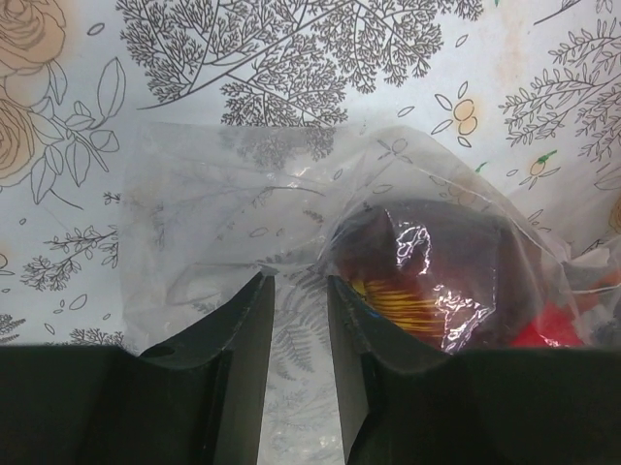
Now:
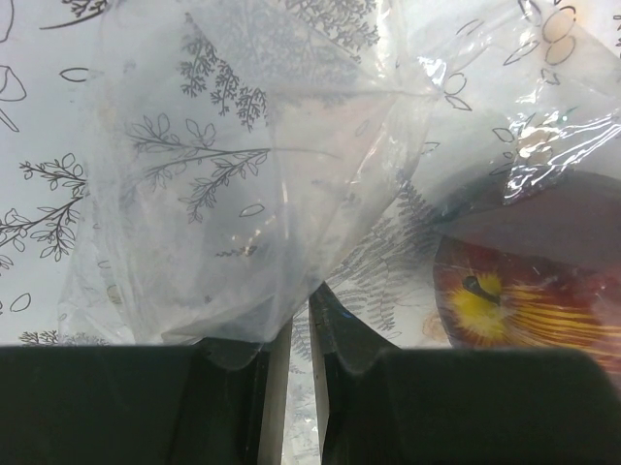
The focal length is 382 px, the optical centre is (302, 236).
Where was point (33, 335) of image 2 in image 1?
[81, 332]
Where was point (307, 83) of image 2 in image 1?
[300, 144]
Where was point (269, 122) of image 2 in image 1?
[275, 168]
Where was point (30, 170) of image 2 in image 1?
[109, 198]
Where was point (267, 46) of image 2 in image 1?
[275, 121]
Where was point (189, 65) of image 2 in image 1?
[225, 131]
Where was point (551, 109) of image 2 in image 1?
[469, 163]
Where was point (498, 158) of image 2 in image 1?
[435, 196]
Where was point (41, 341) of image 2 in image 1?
[85, 338]
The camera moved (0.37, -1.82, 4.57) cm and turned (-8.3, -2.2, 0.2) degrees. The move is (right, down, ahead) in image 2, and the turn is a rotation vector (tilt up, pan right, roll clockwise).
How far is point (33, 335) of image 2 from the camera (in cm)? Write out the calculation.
Match in image 1: (81, 332)
Lens distortion: small
Without the rotation = (81, 332) rotated by (8.3, 2.2, -0.2) degrees = (106, 274)
Shift in x = 106 - 33 = 73 px
Pixels from centre = 106 - 302 = -196 px
Depth = (focal length × move right - pixels from centre × move ahead) / shift = (382 × 0.37 - (-196) × 4.57) / 73 = (141.34 - (-895.72)) / 73 = 1037.06 / 73 = 14.2 cm
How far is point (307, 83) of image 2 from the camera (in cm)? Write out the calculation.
Match in image 1: (300, 144)
Lens distortion: small
Without the rotation = (300, 144) rotated by (8.3, 2.2, -0.2) degrees = (315, 83)
Shift in x = 315 - 307 = 8 px, too small to triangulate
Depth by eye ≈ 10.2 cm
